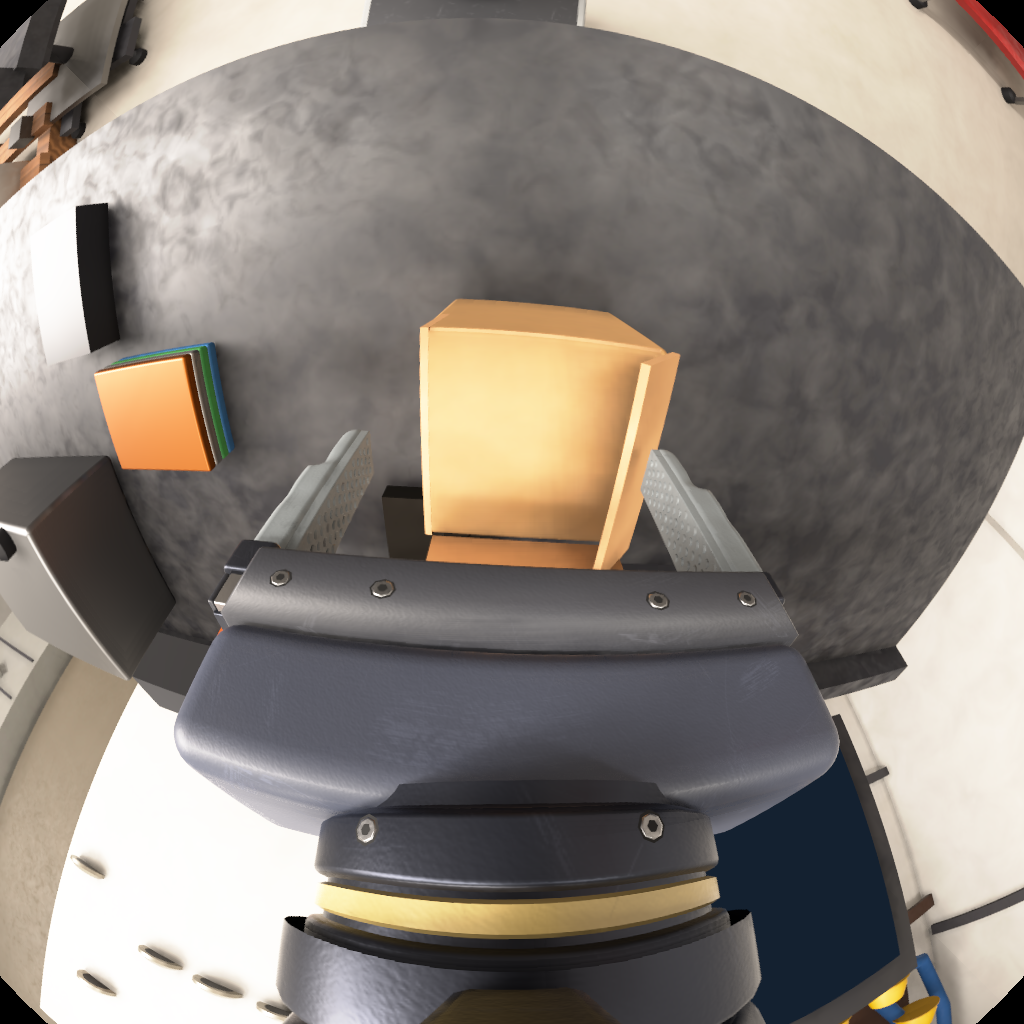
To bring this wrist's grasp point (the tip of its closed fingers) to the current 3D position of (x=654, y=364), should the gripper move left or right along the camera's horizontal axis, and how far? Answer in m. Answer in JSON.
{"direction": "right", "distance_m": 0.057}

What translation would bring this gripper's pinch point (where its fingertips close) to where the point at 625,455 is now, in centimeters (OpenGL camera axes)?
(4.9, 0.3, -1.0)

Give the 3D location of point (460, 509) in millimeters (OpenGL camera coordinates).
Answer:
(-29, 1, -234)

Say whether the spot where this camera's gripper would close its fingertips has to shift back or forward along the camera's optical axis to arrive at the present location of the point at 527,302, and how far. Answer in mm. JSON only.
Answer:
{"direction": "forward", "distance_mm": 121}

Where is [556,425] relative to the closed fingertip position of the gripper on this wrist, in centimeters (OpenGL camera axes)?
(2.3, 2.3, -4.2)

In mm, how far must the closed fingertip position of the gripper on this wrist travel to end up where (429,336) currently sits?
72

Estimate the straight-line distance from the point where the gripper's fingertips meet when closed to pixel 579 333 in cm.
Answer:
7.9

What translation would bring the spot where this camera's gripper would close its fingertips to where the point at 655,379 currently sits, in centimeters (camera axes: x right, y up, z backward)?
(6.0, 3.4, 0.3)

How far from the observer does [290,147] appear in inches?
7.77

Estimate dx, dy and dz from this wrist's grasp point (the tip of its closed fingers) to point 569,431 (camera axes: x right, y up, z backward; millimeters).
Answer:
(30, 20, -44)

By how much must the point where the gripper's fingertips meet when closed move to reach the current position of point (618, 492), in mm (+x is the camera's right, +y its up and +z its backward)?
(48, -12, -21)

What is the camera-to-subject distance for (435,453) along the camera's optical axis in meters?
0.213

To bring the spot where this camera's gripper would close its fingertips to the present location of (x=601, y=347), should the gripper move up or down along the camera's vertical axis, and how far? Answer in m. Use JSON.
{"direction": "up", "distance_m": 0.056}

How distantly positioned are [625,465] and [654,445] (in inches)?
1.45

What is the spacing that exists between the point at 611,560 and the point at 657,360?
11.0cm

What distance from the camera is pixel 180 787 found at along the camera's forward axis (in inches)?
32.60

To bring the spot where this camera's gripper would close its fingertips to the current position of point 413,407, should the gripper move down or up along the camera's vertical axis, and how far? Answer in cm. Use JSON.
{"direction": "up", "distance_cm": 6.6}

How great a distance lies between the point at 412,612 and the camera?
0.067 metres

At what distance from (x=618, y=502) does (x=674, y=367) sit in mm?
70

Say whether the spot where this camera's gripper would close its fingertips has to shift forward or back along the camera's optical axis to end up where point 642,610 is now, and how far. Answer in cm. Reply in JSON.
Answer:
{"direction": "back", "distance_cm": 9.1}
